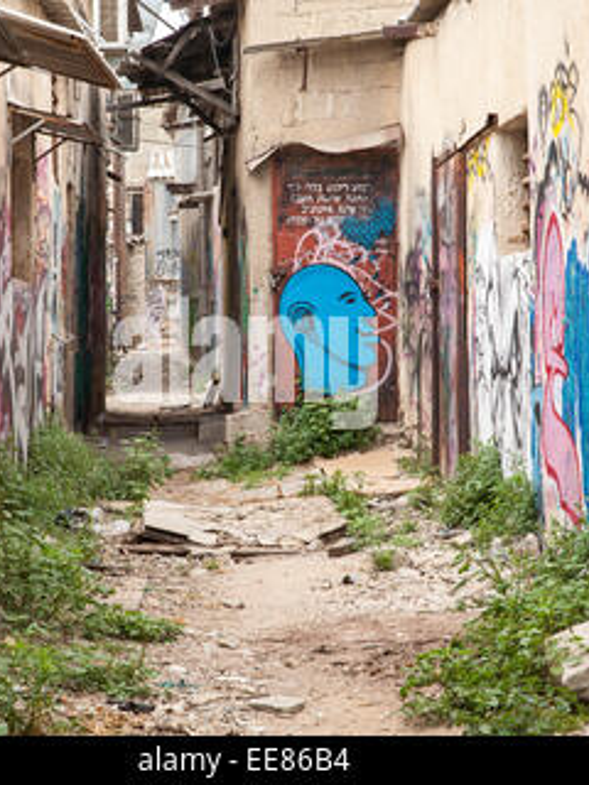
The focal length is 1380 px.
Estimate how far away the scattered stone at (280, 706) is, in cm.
623.0
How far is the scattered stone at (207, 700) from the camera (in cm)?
635.2
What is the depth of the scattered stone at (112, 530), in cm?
1132.0
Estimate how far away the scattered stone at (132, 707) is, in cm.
608.4
